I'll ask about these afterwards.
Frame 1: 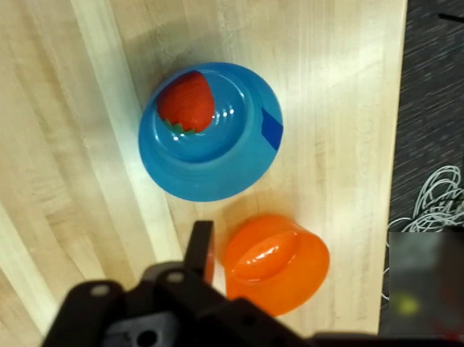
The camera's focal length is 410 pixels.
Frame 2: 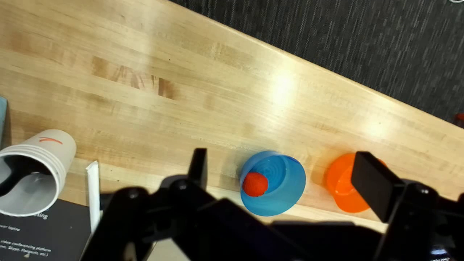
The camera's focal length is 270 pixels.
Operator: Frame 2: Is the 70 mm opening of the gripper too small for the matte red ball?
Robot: no
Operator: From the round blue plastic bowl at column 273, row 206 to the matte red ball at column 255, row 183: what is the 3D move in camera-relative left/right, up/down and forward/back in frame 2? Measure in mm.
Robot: left: 37 mm, up: 50 mm and back: 40 mm
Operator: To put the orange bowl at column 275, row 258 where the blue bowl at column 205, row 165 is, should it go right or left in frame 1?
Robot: left
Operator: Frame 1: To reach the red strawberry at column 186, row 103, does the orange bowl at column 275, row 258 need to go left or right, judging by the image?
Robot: left
